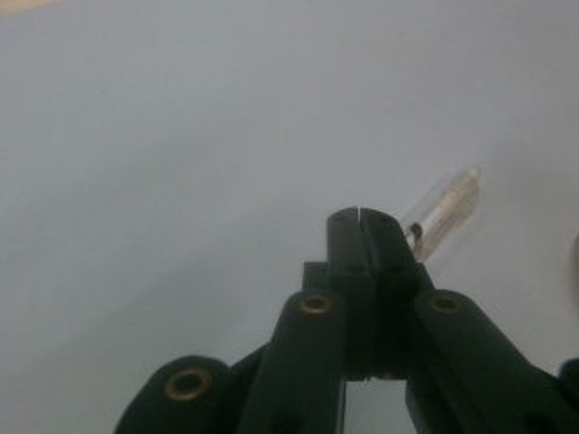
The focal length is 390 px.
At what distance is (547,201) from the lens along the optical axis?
0.191 meters

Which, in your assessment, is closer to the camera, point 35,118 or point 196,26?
point 35,118

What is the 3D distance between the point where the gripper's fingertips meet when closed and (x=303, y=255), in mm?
57

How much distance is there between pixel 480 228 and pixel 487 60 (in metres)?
0.139

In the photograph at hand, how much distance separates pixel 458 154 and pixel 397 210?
0.055 metres

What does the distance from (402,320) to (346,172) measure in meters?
0.121

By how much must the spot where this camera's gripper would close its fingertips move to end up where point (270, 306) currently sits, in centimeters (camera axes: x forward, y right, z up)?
(4.2, -2.6, -2.7)

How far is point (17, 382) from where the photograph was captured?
13.6 centimetres

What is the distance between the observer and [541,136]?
0.217 meters

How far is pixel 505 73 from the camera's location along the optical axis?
9.69 inches

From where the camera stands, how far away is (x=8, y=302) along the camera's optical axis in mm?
150

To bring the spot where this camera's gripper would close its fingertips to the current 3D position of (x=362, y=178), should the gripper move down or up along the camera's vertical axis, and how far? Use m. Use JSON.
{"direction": "up", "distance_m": 0.027}

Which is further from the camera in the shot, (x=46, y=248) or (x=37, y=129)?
(x=37, y=129)

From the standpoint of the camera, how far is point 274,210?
17.8 centimetres

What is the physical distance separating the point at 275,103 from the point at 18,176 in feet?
0.404

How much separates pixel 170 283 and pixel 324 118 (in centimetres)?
11.5

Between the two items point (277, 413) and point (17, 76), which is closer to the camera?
point (277, 413)

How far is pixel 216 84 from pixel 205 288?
0.118m

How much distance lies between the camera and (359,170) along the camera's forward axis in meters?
0.193

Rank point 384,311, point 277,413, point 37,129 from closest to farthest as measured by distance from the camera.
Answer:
point 277,413, point 384,311, point 37,129

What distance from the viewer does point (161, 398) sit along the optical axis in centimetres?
5.7

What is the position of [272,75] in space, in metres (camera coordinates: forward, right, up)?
(0.226, -0.009, 0.081)

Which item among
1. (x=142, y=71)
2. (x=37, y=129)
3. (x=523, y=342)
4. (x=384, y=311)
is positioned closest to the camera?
(x=384, y=311)

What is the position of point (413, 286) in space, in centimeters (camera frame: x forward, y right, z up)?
(8.0, 2.6, -1.4)

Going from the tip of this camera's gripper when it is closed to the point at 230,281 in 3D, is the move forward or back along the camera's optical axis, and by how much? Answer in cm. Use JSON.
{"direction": "forward", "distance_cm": 4.7}

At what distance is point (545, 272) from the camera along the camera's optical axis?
0.169 m

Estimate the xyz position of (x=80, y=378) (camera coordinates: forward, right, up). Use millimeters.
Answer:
(138, -70, -55)
